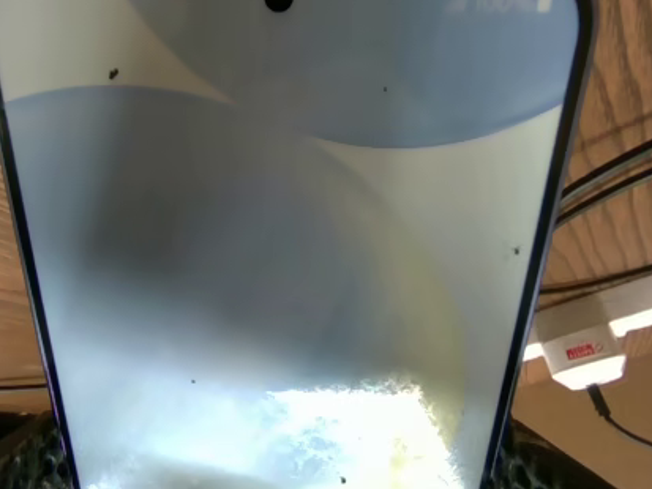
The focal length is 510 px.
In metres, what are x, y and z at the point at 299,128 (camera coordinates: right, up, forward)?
(-0.003, 0.014, 0.064)

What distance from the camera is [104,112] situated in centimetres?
6.3

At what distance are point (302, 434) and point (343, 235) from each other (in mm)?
33

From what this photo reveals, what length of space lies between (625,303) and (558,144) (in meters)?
0.368

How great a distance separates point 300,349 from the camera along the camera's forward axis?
7.4 cm

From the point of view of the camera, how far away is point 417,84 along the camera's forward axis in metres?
0.062

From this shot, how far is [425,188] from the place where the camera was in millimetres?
67

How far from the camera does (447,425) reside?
0.262ft

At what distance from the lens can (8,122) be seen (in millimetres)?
63

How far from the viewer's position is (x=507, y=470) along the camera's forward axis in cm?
8.5

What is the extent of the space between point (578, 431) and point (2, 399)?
2.284 feet

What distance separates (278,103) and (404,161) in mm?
17

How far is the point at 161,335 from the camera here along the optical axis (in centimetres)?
7.3

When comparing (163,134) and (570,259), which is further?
(570,259)

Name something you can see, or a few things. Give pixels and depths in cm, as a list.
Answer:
- slim blue-screened smartphone (288, 291): 7.1 cm

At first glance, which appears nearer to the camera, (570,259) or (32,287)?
(32,287)

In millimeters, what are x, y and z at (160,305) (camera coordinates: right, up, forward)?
(-24, -9, 71)
